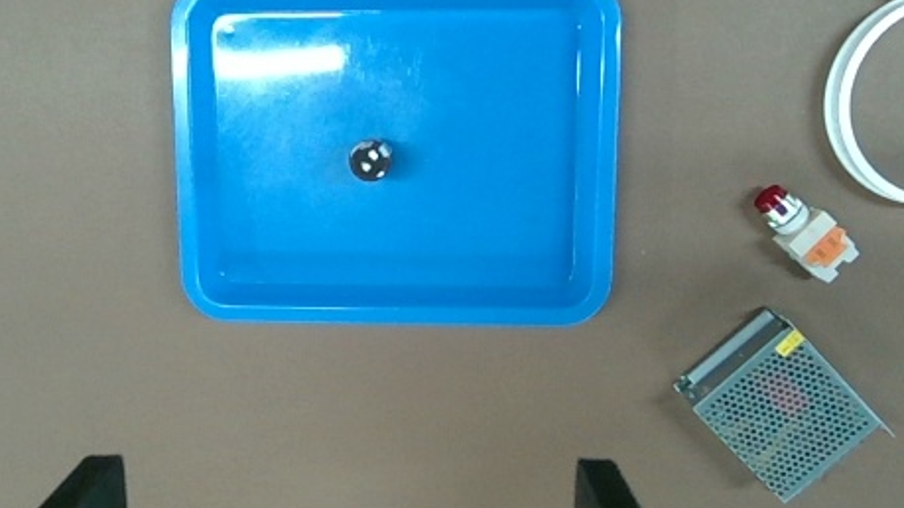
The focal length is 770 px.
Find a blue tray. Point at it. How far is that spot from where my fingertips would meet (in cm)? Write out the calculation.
Where the fingertips would meet: at (350, 501), depth ~ 16.4 cm
Blue tray: at (473, 81), depth ~ 59.5 cm
Forward = object depth - fingertip depth = 59.5 - 16.4 = 43.1 cm
Right of the fingertips ~ 6.9 cm
Down from the fingertips ~ -16.5 cm
Straight-line distance = sqrt(forward**2 + right**2 + down**2) = sqrt(43.1**2 + 6.9**2 + (-16.5)**2) = 46.7 cm
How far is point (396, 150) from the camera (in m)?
0.605
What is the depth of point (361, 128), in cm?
60.4
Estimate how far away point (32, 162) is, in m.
0.622
